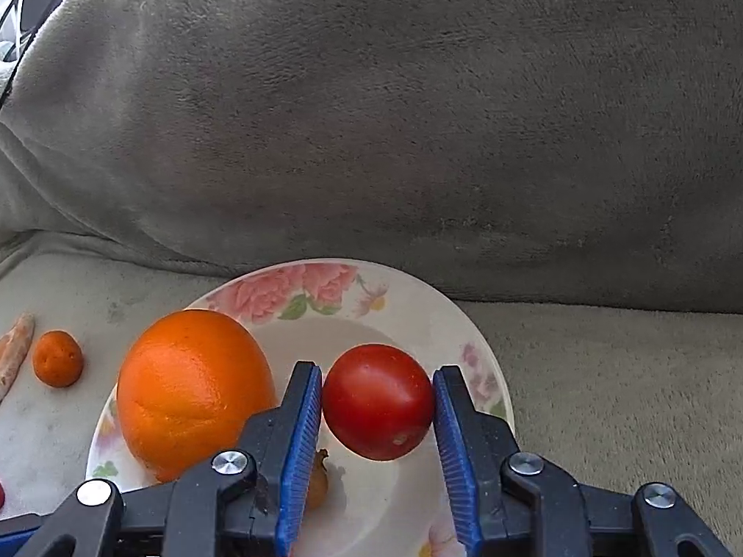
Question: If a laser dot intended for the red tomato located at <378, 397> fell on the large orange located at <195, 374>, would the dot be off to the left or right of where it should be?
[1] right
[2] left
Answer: 2

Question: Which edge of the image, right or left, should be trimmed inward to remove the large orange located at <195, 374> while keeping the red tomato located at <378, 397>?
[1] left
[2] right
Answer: 1

